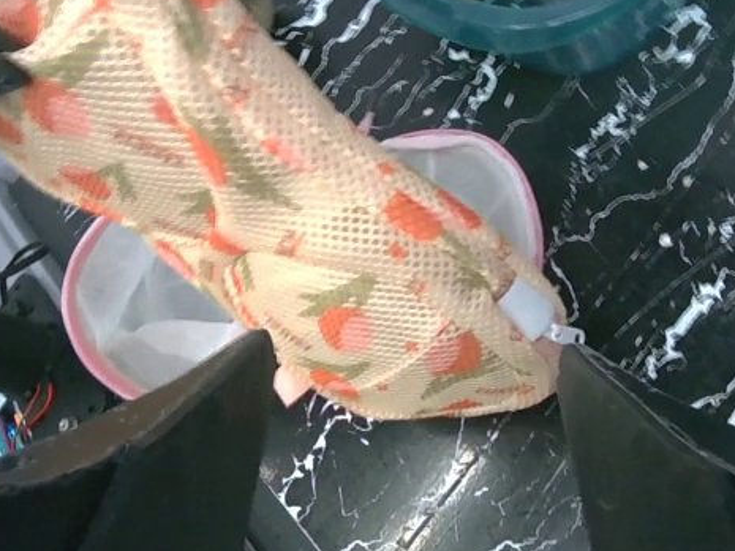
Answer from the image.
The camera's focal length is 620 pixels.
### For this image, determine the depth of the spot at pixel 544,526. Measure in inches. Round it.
About 12in from the camera.

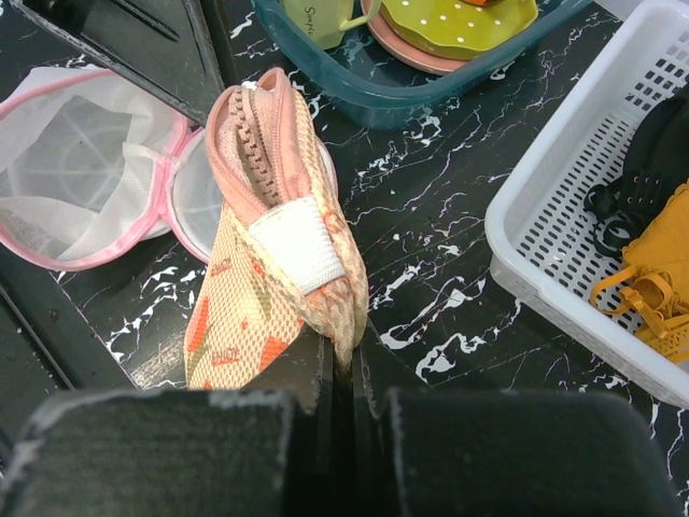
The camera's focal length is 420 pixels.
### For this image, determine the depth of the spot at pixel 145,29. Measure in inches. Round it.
About 6in from the camera.

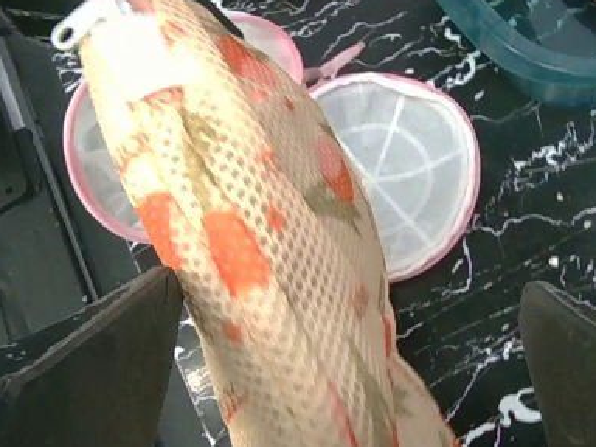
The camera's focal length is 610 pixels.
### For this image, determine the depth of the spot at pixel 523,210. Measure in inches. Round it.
About 16in from the camera.

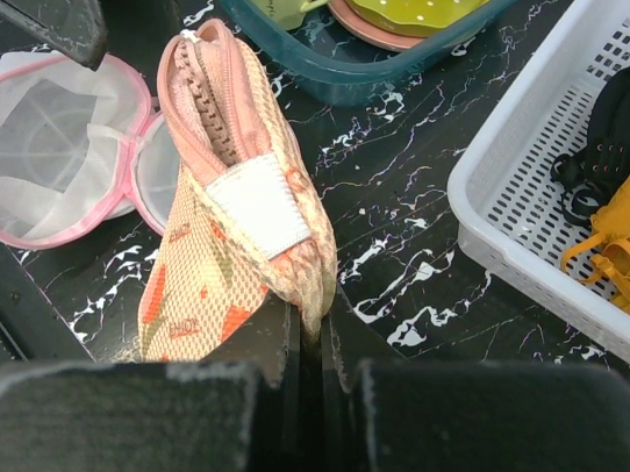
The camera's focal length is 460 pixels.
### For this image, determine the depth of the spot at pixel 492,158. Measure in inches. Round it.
About 15in from the camera.

